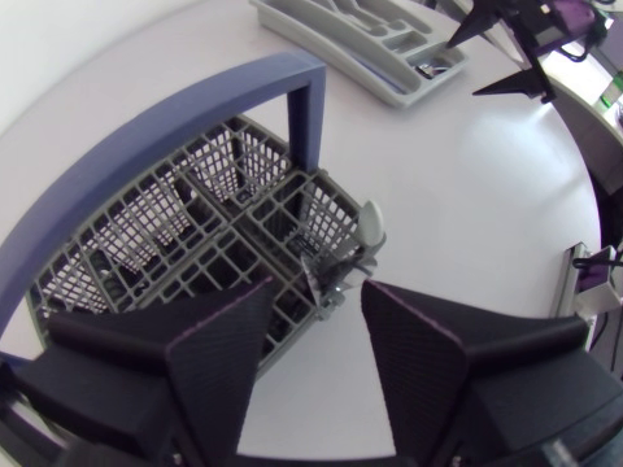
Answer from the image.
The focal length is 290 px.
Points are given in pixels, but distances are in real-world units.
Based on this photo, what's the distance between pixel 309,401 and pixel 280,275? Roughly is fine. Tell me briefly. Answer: A string stretched from pixel 309,401 to pixel 280,275 would measure 15cm.
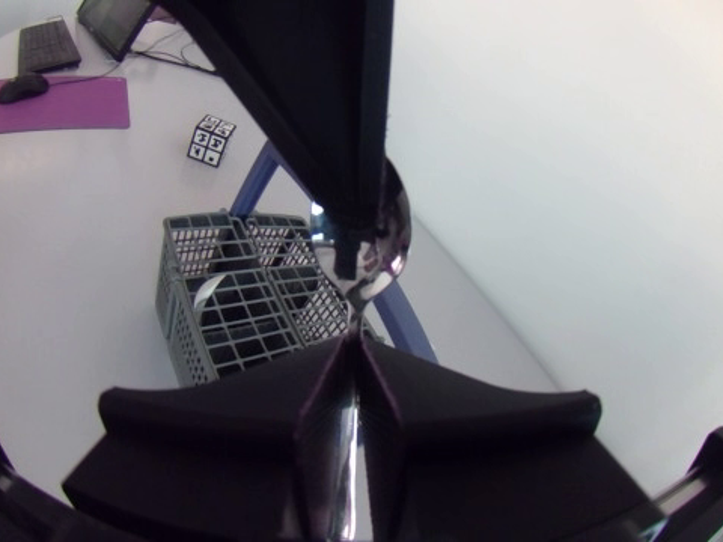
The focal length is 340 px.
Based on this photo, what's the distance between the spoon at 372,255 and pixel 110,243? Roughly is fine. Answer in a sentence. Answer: A string stretched from the spoon at 372,255 to pixel 110,243 would measure 38cm.
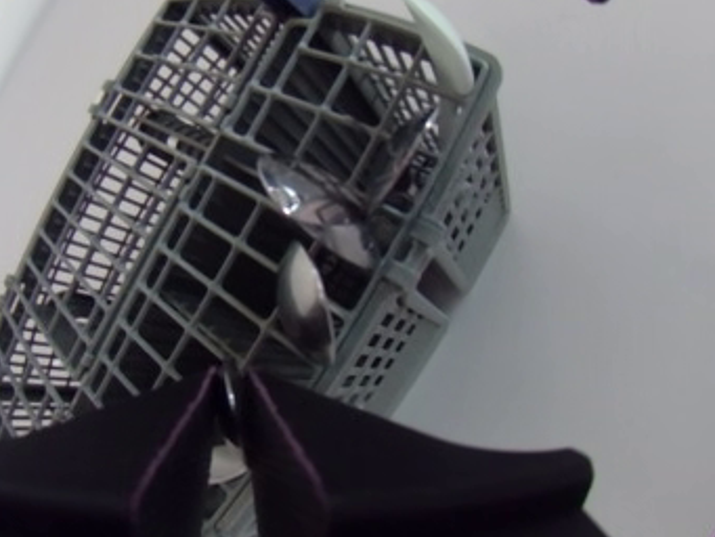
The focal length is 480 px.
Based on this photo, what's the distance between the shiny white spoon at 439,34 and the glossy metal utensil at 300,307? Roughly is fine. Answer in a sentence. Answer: A string stretched from the shiny white spoon at 439,34 to the glossy metal utensil at 300,307 would measure 7cm.
